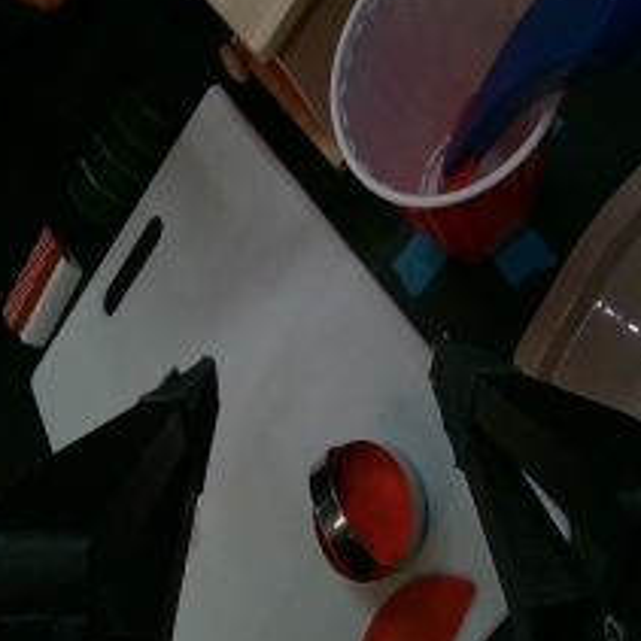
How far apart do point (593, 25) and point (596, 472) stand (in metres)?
0.095

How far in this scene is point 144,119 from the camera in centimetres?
40.2

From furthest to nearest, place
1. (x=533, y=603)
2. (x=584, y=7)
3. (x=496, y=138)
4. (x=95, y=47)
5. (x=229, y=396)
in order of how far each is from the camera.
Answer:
(x=95, y=47) → (x=229, y=396) → (x=496, y=138) → (x=584, y=7) → (x=533, y=603)

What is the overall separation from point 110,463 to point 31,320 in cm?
40.5

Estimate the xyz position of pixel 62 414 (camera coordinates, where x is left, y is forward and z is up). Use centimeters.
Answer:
(22.9, 41.3, -6.3)

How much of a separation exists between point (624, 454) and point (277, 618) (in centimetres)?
25.1

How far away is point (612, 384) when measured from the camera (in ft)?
0.785

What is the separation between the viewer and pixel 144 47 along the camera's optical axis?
475 millimetres

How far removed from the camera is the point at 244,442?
1.065ft

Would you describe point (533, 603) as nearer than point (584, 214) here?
Yes

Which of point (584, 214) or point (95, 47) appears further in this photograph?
point (95, 47)

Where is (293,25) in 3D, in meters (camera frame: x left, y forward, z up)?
(0.014, 0.245, 0.115)

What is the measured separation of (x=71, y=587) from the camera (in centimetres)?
6.9

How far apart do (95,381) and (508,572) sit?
0.376m

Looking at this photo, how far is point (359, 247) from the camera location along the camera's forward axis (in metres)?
0.318

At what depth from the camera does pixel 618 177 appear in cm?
25.9

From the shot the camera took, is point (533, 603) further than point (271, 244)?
No

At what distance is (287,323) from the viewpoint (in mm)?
329

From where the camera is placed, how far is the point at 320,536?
9.97 inches

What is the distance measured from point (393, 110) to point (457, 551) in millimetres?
179

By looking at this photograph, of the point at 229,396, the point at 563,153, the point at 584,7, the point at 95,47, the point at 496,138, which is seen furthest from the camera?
the point at 95,47

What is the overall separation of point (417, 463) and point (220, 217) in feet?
0.685

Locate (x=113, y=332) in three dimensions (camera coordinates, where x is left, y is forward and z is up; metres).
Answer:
(0.178, 0.404, -0.008)
